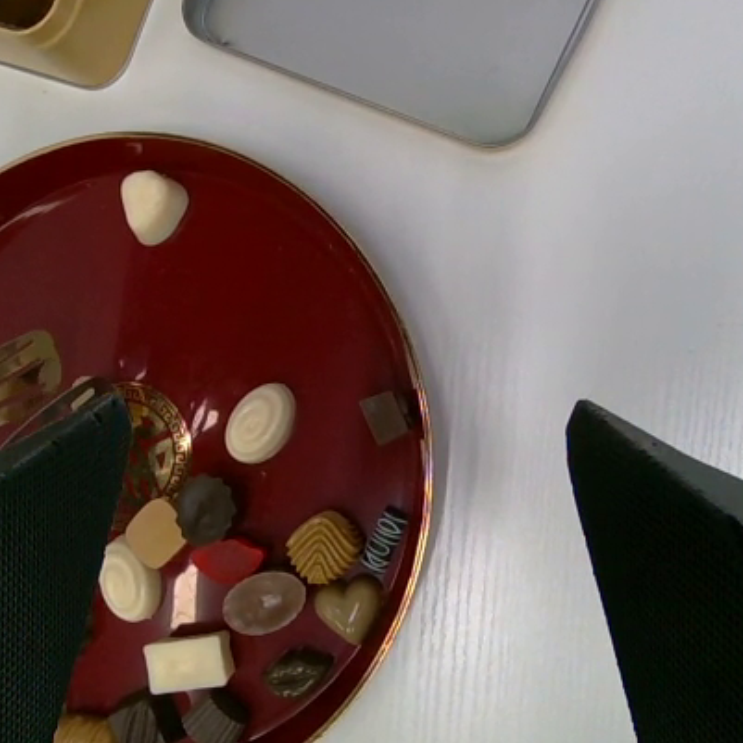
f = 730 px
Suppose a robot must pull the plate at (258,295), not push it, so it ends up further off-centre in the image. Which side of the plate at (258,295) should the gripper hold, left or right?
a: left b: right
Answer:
a
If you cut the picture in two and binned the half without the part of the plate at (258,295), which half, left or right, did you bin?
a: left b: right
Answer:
b
